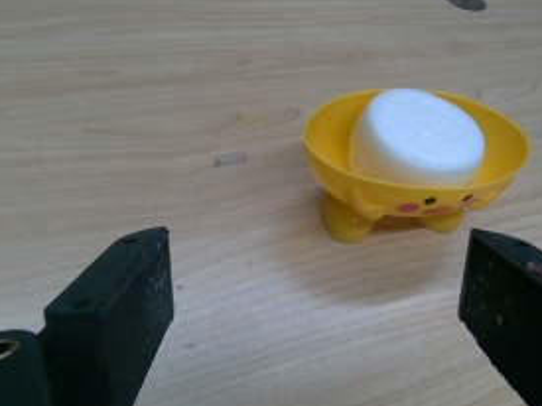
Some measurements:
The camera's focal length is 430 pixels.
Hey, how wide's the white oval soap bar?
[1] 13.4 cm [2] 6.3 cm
2
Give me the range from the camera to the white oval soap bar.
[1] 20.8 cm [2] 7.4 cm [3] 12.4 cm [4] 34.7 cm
1
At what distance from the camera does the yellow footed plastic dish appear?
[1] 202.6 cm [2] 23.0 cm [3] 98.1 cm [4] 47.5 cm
2
